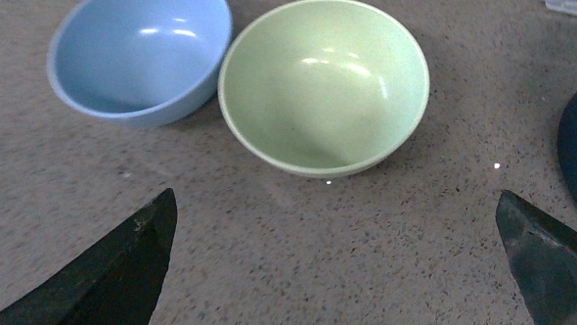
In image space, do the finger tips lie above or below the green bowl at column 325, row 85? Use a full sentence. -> The finger tips appear below the green bowl at column 325, row 85 in the picture.
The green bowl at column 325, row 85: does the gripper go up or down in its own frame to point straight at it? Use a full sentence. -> To aim directly at the green bowl at column 325, row 85, the end effector must shift, in its own frame, down.
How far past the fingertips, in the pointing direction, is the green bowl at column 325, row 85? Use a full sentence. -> The approach depth from the fingertips to the green bowl at column 325, row 85 is about 20.4 centimetres.
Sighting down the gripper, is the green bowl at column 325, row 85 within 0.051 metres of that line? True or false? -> false
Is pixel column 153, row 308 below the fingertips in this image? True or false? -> True.
